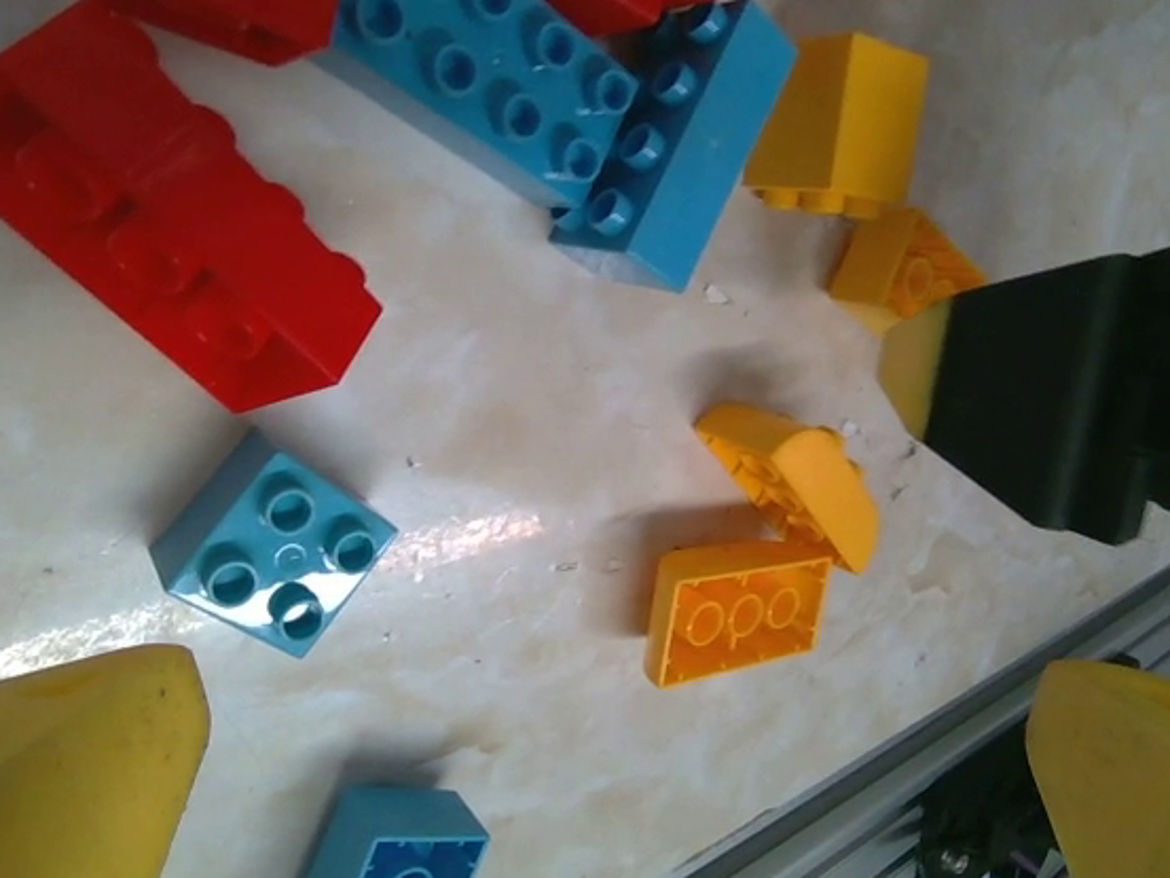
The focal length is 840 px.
Find the distance between the orange lego at 737,606 and the camera. Round it. Answer in a sentence. -> The depth is 0.24 m.
Find the distance between the small blue brick at 718,68 and the camera. Round it. Answer in a sentence. -> The depth is 0.18 m.
How wide is the orange lego at 737,606, so I know how far to open the claw? Round it. Tell me briefly. -> Somewhere near 0.04 m.
